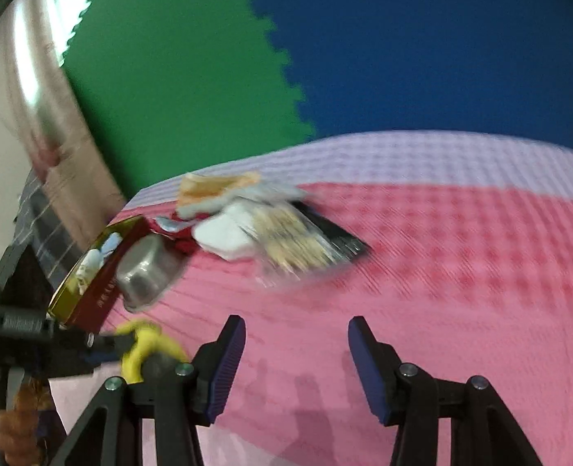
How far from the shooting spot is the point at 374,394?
2.71 inches

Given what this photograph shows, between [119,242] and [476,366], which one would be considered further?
[119,242]

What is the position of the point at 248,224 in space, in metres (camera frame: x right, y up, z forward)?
(-0.043, 0.009, 0.283)

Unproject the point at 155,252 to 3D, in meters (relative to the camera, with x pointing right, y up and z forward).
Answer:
(-0.170, -0.023, 0.297)

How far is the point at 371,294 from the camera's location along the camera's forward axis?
194mm

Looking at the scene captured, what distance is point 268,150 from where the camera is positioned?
1.799 feet

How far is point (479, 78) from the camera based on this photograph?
0.268m

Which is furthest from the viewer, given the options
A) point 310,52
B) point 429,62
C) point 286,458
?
point 310,52

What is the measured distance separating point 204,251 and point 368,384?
0.288 metres

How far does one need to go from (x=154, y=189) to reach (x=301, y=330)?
2.225ft

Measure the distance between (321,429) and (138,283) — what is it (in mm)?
278

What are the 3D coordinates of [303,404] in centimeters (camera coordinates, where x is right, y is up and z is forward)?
(1.0, -11.6, 14.3)

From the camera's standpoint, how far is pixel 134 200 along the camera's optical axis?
71.8 cm

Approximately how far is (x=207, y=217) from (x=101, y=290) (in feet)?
0.668

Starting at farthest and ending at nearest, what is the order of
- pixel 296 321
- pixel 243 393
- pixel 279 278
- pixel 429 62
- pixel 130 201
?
pixel 130 201 → pixel 429 62 → pixel 279 278 → pixel 296 321 → pixel 243 393

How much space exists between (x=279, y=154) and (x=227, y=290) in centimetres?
32.6

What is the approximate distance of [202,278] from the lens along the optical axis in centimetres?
28.4

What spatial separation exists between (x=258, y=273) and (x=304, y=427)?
158mm

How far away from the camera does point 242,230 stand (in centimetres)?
28.6

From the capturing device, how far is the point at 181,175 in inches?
26.73

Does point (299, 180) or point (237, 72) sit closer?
point (299, 180)

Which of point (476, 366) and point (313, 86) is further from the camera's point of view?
point (313, 86)

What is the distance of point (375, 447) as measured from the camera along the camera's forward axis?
10.4cm
